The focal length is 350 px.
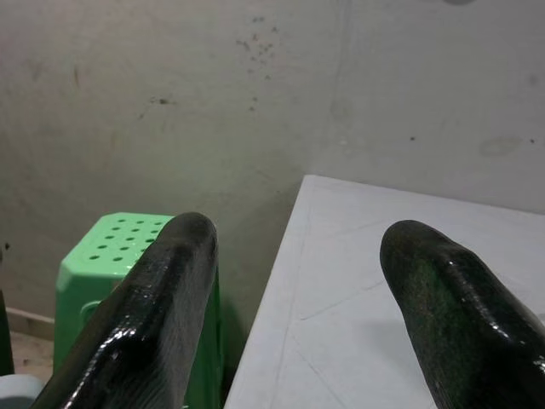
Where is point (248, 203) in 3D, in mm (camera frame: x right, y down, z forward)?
(-74, 3, 884)

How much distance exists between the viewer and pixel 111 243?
2.187 ft

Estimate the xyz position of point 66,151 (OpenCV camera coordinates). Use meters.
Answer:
(-0.546, -0.131, 0.894)

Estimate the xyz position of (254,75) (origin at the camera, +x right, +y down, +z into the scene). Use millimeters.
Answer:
(-55, -294, 806)

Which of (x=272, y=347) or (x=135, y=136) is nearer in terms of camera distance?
(x=272, y=347)

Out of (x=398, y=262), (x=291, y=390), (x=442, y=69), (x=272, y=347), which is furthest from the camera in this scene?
(x=442, y=69)

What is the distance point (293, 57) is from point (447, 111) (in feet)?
1.265

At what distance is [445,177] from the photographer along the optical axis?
0.848 meters

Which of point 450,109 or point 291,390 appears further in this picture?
point 450,109

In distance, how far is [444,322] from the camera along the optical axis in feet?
0.229

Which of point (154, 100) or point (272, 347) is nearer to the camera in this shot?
point (272, 347)

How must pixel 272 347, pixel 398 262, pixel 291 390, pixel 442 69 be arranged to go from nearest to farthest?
pixel 398 262 → pixel 291 390 → pixel 272 347 → pixel 442 69

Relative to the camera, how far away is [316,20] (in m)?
0.772

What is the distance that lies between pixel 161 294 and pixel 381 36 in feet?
2.837

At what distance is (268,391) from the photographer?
22.3 centimetres

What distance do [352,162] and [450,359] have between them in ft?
2.633

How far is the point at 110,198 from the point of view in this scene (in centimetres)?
92.1

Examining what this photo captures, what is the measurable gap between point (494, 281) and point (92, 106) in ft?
3.164

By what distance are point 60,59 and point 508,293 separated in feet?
3.341

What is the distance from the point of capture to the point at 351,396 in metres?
0.230

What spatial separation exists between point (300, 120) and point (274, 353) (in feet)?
2.124

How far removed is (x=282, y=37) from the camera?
30.81 inches

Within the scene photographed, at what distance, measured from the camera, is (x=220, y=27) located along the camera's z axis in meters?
0.788
